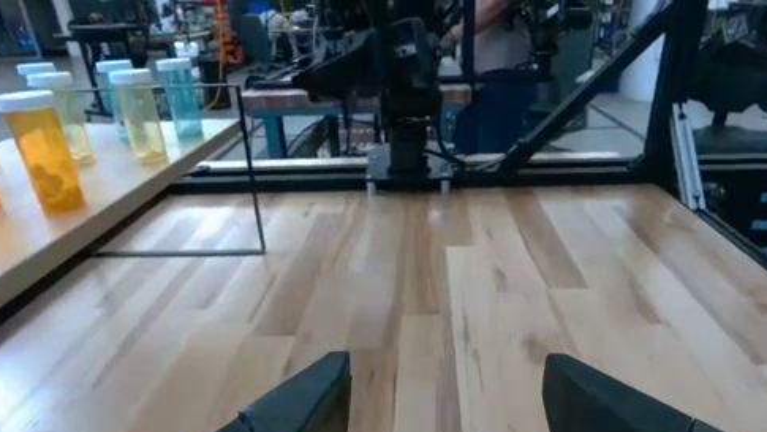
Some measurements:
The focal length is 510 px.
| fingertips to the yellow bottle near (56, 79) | 0.381 meters |
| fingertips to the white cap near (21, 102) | 0.272 meters |
